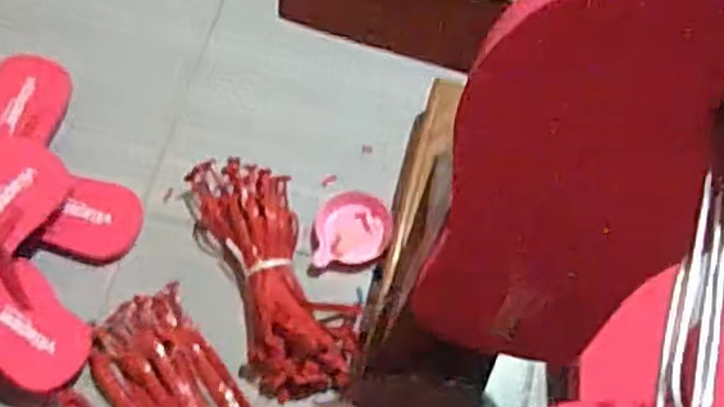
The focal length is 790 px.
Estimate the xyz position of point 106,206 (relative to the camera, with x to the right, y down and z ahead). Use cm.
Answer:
(-23.7, 0.3, 74.3)

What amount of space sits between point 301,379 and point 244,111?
0.945ft

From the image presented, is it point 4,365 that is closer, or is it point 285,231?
point 4,365

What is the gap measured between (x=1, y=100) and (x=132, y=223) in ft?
0.58

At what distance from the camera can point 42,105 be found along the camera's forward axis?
78.0cm

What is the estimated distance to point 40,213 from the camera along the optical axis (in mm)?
699

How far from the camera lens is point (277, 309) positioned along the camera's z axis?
686 mm

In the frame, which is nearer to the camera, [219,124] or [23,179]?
[23,179]

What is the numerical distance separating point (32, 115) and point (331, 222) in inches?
12.07

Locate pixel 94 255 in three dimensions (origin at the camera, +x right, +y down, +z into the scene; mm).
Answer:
(-244, 47, 728)

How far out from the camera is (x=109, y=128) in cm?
80.1

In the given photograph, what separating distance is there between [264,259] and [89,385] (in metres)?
0.19

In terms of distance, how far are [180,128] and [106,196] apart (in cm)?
11.2

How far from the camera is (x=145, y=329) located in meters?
0.71

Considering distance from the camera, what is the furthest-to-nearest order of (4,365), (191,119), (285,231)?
(191,119) > (285,231) > (4,365)

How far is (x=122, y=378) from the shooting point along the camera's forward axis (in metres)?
0.70

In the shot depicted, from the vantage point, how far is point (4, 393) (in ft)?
2.21

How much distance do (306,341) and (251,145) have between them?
0.23m

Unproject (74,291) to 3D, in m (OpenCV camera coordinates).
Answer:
(-0.316, 0.097, 0.881)

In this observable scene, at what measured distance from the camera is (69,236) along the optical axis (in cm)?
71.5

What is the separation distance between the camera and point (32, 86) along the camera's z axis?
776 mm

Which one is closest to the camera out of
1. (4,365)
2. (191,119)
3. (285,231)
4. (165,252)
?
(4,365)

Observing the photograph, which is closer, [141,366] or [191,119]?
[141,366]
